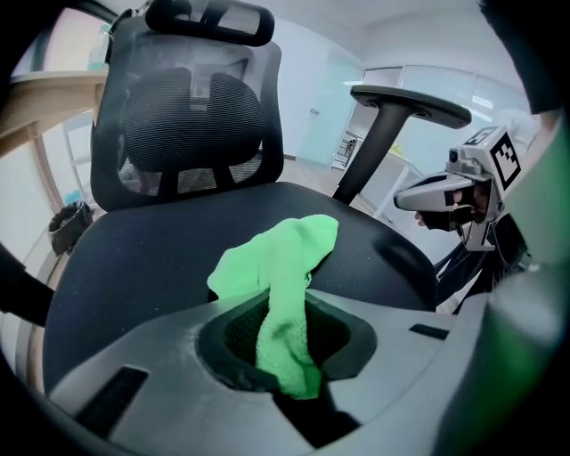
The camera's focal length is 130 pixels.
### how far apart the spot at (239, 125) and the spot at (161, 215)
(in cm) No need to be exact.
Around 26 centimeters, point to point.

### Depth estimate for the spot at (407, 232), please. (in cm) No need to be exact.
It's roughly 147 centimeters from the lens.

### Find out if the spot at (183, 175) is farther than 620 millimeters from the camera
No

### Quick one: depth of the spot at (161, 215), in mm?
The spot at (161, 215) sits about 169 millimeters away.

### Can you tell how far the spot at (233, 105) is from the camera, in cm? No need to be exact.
Close to 24 centimeters.

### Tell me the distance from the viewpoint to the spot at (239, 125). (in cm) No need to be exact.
That's 27 centimeters.

